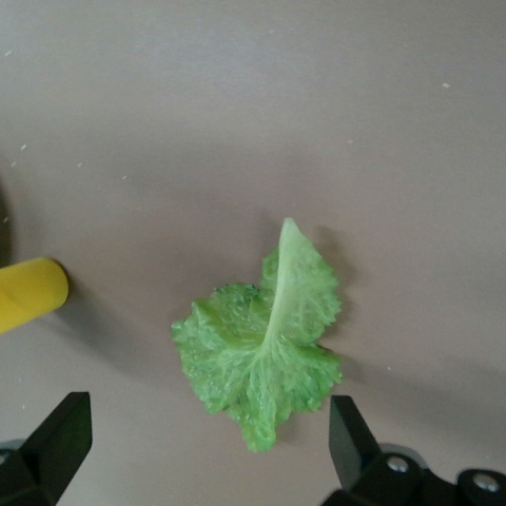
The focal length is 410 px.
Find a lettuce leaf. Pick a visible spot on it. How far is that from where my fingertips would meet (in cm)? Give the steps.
Where the fingertips would meet: pixel (214, 403), depth: about 16.4 cm
Lettuce leaf: pixel (255, 366), depth: about 27.3 cm
Ahead = object depth - fingertip depth = 27.3 - 16.4 = 10.9 cm
Right of the fingertips: about 2.0 cm
Down from the fingertips: about 1.5 cm
Distance = sqrt(ahead^2 + right^2 + down^2) = sqrt(10.9^2 + 2.0^2 + 1.5^2) = 11.2 cm
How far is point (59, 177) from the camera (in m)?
0.330
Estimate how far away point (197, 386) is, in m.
0.310
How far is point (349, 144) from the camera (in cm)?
23.8
